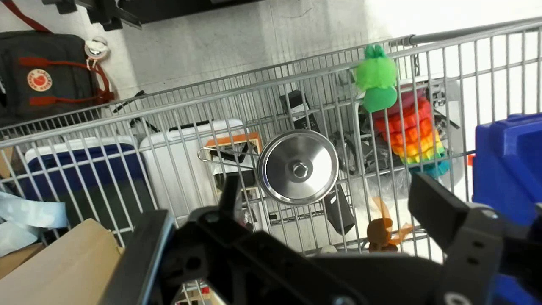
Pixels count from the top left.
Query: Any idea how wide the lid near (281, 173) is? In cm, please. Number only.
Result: 10.1
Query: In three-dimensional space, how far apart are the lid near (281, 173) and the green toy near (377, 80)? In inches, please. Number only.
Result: 6.1
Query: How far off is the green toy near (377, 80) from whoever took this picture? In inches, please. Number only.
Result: 13.8
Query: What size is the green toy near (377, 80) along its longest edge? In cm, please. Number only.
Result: 7.6
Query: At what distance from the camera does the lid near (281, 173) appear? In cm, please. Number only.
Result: 38.5
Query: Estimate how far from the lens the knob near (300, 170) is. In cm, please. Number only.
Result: 38.4
